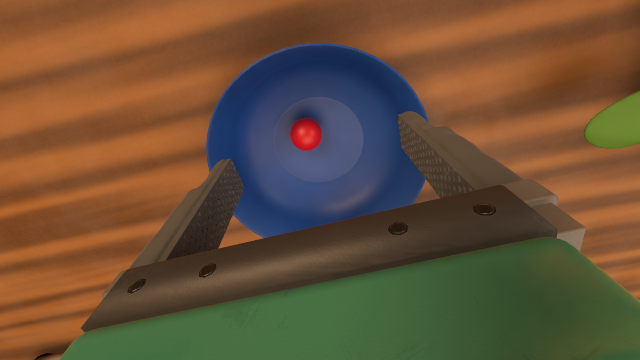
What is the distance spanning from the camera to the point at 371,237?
68 millimetres

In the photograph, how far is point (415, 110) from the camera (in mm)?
211

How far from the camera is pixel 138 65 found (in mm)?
244

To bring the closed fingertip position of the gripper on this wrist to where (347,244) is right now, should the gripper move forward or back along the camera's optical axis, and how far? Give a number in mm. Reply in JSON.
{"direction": "back", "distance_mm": 117}

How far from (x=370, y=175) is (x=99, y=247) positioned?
0.337 meters

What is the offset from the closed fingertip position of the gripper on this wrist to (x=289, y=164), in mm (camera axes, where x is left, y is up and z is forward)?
(29, -2, 99)

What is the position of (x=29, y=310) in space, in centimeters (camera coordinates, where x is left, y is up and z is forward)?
(40.8, -18.3, 38.9)

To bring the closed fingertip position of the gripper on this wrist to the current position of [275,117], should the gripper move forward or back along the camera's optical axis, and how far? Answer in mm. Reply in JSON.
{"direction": "forward", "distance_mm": 74}

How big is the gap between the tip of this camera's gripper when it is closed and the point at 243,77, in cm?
7.5

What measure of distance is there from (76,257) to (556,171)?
22.54 inches

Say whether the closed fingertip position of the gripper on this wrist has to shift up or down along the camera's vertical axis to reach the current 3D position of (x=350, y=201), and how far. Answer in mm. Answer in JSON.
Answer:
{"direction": "down", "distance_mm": 40}

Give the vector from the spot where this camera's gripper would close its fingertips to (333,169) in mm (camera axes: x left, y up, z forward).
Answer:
(-16, -7, 103)

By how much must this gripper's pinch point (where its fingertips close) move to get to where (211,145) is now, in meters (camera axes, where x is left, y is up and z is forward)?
(0.083, 0.009, 0.032)

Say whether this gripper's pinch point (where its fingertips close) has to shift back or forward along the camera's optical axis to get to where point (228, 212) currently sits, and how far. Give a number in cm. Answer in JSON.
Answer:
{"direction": "back", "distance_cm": 2.4}

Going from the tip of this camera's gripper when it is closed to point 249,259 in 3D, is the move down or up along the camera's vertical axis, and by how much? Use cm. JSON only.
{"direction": "down", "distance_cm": 3.9}

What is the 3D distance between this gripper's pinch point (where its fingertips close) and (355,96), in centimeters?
9.1

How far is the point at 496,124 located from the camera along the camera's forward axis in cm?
27.6

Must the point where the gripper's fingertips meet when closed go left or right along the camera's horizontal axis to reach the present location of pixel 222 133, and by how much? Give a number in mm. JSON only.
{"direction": "left", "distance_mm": 77}

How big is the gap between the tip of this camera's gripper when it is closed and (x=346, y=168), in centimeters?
10.7

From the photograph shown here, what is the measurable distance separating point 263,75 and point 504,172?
178mm
